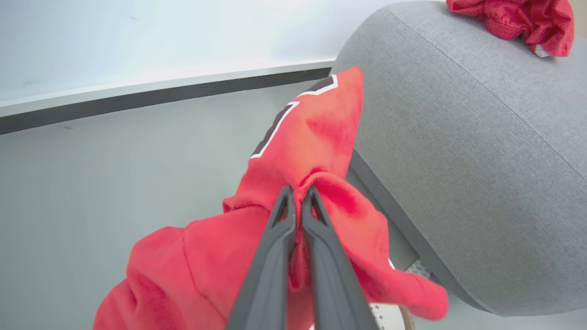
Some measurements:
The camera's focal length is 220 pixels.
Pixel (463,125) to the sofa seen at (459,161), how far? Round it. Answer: Just about 2 inches.
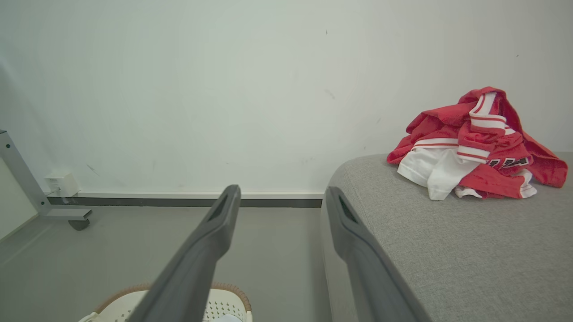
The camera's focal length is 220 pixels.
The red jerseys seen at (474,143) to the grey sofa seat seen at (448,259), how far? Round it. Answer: Just about 6 inches.
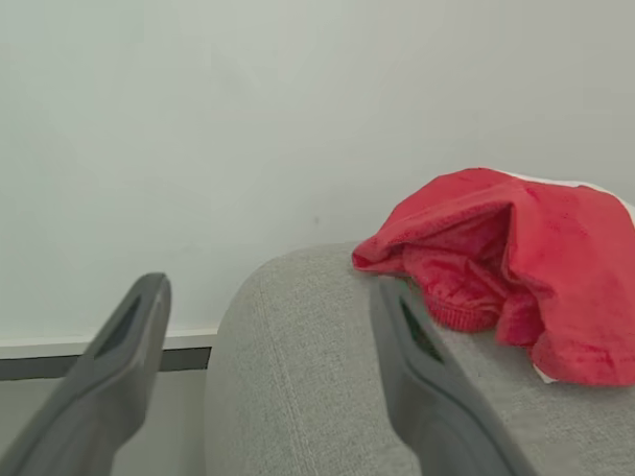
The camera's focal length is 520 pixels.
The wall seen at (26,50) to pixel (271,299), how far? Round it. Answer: Just about 16 inches.
